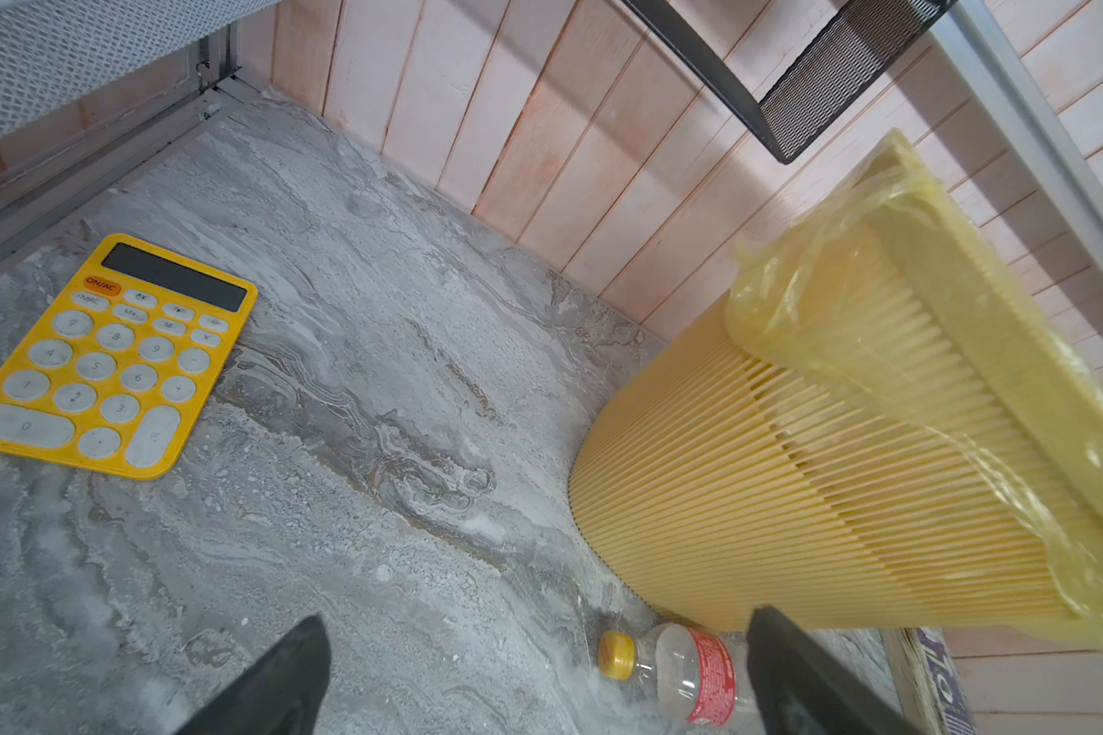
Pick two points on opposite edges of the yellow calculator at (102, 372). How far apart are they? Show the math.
True span ≈ 13.9 cm
Edge pixels: (57, 463), (164, 249)
Span in pixels = sqrt((164 - 57)^2 + (463 - 249)^2) = 239 px
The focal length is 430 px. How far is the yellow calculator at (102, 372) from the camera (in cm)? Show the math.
Distance from the camera = focal length * true span / span in pixels = 430 * 13.9 / 239 = 25.0 cm
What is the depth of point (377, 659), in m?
0.260
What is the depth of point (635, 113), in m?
0.440
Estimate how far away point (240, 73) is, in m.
0.438
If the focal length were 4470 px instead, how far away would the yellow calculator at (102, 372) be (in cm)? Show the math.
Distance from the camera = focal length * true span / span in pixels = 4470 * 13.9 / 239 = 260.0 cm
